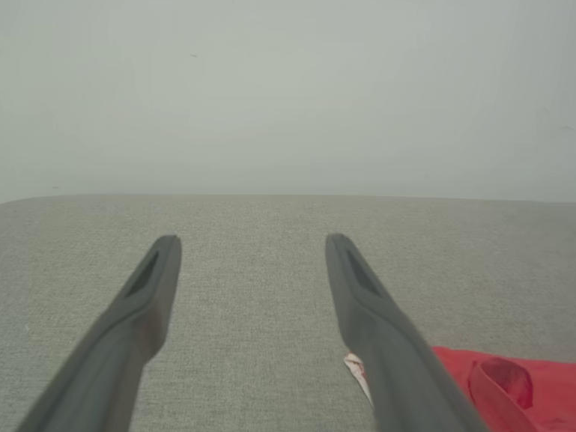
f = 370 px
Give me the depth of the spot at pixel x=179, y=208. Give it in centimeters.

45.6 cm

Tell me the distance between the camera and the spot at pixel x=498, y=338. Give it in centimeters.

28.3 cm

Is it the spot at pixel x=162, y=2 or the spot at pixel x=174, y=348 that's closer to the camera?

the spot at pixel x=174, y=348

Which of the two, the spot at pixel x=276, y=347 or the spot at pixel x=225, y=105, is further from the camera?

the spot at pixel x=225, y=105

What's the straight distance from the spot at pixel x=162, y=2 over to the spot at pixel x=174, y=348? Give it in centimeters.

49.8 cm

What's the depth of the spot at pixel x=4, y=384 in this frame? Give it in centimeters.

22.5 cm

